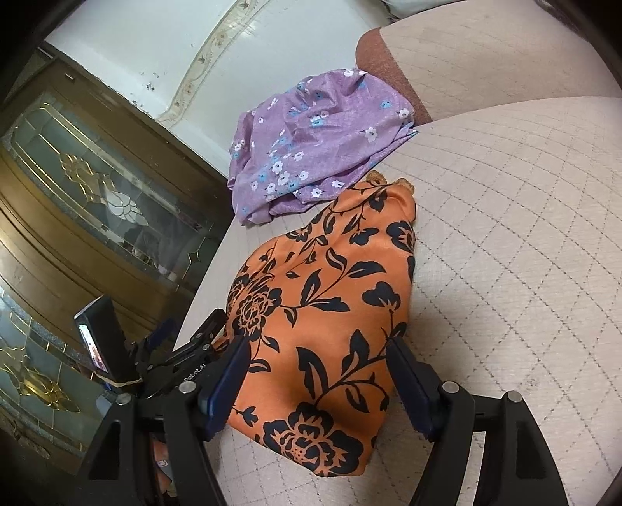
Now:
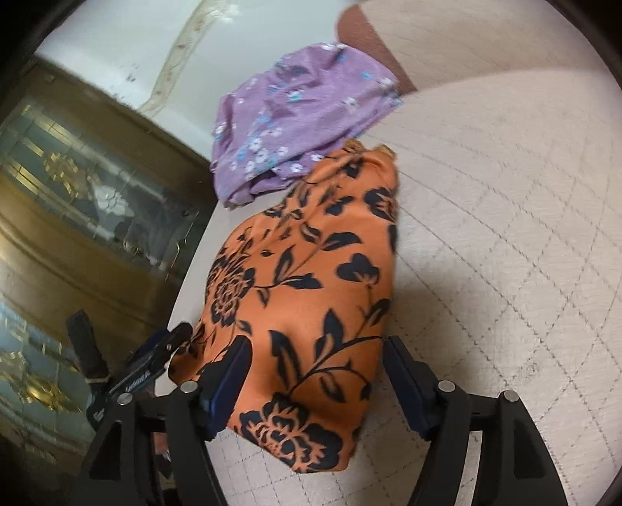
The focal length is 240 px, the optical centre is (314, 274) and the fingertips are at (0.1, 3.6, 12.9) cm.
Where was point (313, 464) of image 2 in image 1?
[335, 468]
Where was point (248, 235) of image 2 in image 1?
[270, 255]
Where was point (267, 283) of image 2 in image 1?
[294, 303]
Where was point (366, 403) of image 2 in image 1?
[384, 414]
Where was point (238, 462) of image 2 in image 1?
[252, 471]
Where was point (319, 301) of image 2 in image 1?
[346, 323]
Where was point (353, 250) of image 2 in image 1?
[378, 278]
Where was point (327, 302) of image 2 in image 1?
[353, 324]
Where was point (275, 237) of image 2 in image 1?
[300, 260]
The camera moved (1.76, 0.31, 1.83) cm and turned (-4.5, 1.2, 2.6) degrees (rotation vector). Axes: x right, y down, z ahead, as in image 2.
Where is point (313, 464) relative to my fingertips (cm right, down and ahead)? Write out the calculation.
Same point in image 1: (335, 468)
Lens distortion: too large to triangulate
Depth by eye ≈ 10.9 cm
Right of the camera ≈ -0.1 cm
Down from the camera ≈ 11.3 cm
From the fingertips = (right, down, depth) - fingertips = (-0.1, 11.3, 10.9) - (0.1, 3.6, 12.9) = (-0.2, 7.7, -2.0) cm
Between the fingers? no
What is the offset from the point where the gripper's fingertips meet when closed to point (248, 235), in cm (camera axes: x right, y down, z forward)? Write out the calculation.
Same point in image 1: (270, 255)
Lens distortion: too large to triangulate
Depth by eye ≈ 30.4 cm
Right of the camera ≈ -8.7 cm
Down from the camera ≈ -5.1 cm
From the fingertips = (right, down, depth) - fingertips = (-8.7, -5.1, 30.4) - (0.1, 3.6, 12.9) = (-8.8, -8.7, 17.5) cm
Between the fingers? no
